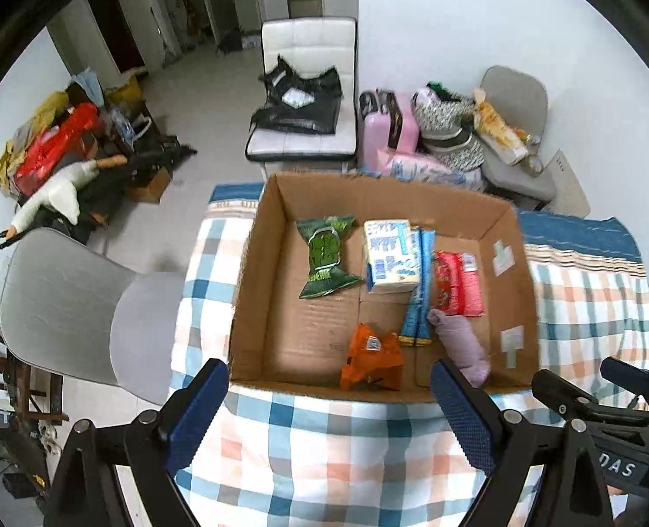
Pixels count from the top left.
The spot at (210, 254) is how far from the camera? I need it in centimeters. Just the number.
40.3
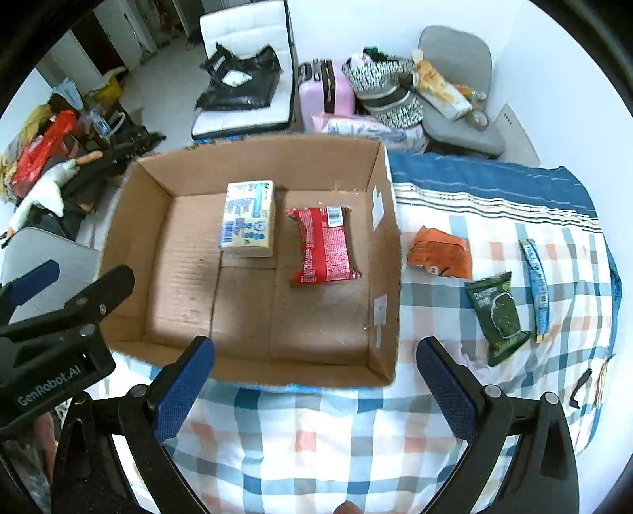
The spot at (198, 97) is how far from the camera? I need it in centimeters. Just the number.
151.2
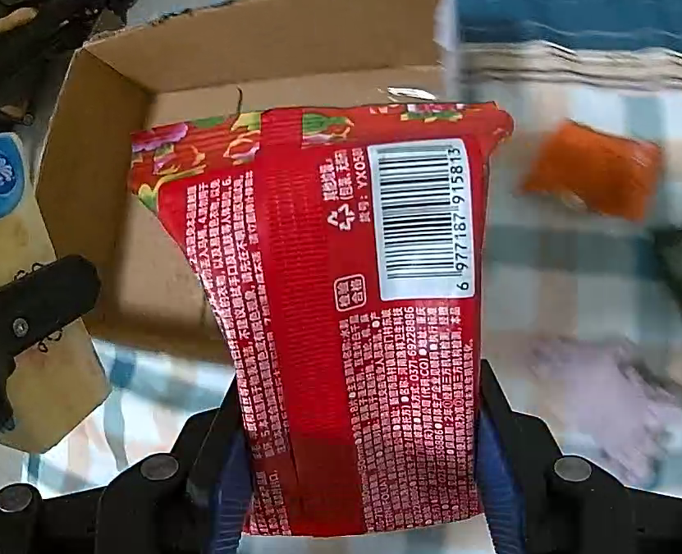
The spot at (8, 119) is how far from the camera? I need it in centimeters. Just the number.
169.2
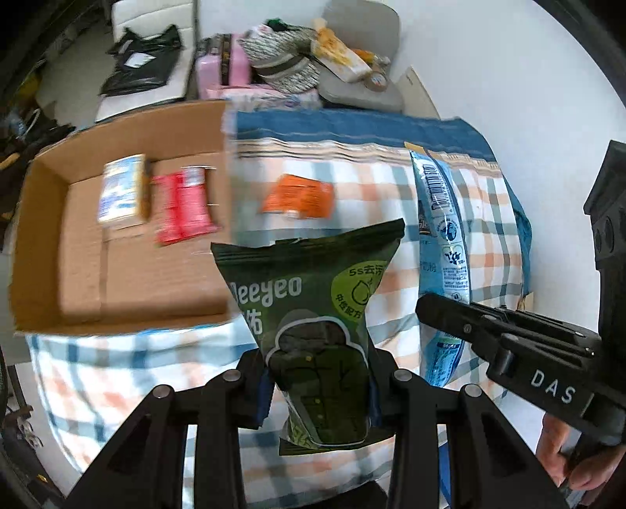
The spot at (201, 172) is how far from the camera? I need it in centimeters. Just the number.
29.7
